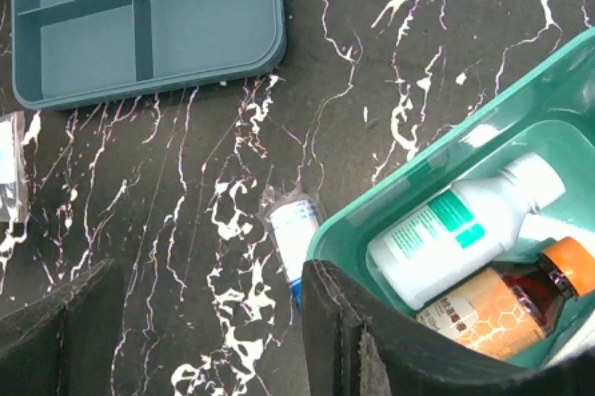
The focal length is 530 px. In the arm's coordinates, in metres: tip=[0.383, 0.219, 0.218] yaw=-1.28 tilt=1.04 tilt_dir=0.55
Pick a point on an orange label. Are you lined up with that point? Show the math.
Orange label: pixel (480, 315)
Where the gripper would land if lowered straight down: (341, 266)
Error right in the image: about 0.077 m
Error up in the image: about -0.024 m
Image right, in the arm's axes = (cos(yaw), sin(yaw)) = (cos(-1.28), sin(-1.28)) = (0.287, -0.958)
Image up, in the arm's axes = (-sin(yaw), cos(yaw)) = (0.958, 0.287)
Move = error right * image right + error up * image up = 0.077 * (0.287, -0.958) + (-0.024) * (0.958, 0.287) = (-0.001, -0.081) m
New position = tip + move = (0.383, 0.219) + (-0.001, -0.081) = (0.382, 0.138) m
Distance to move = sqrt((-0.001)^2 + (-0.081)^2) = 0.081 m
Lined up (within 0.02 m)? 0.081 >= 0.02, so no
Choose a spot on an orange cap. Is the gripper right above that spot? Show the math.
Orange cap: pixel (580, 268)
Where the gripper would land if lowered straight down: (341, 266)
Error right in the image: about 0.124 m
Error up in the image: about -0.002 m
Image right, in the arm's axes = (cos(yaw), sin(yaw)) = (cos(-1.28), sin(-1.28)) = (0.287, -0.958)
Image up, in the arm's axes = (-sin(yaw), cos(yaw)) = (0.958, 0.287)
Move = error right * image right + error up * image up = 0.124 * (0.287, -0.958) + (-0.002) * (0.958, 0.287) = (0.034, -0.119) m
New position = tip + move = (0.383, 0.219) + (0.034, -0.119) = (0.417, 0.100) m
Distance to move = sqrt(0.034^2 + (-0.119)^2) = 0.124 m
Lined up (within 0.02 m)? 0.124 >= 0.02, so no
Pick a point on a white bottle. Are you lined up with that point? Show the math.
White bottle: pixel (447, 239)
Where the gripper would land if lowered straight down: (341, 266)
Error right in the image: about 0.063 m
Error up in the image: about 0.013 m
Image right, in the arm's axes = (cos(yaw), sin(yaw)) = (cos(-1.28), sin(-1.28)) = (0.287, -0.958)
Image up, in the arm's axes = (-sin(yaw), cos(yaw)) = (0.958, 0.287)
Move = error right * image right + error up * image up = 0.063 * (0.287, -0.958) + 0.013 * (0.958, 0.287) = (0.031, -0.057) m
New position = tip + move = (0.383, 0.219) + (0.031, -0.057) = (0.414, 0.162) m
Distance to move = sqrt(0.031^2 + (-0.057)^2) = 0.065 m
Lined up (within 0.02 m)? 0.065 >= 0.02, so no
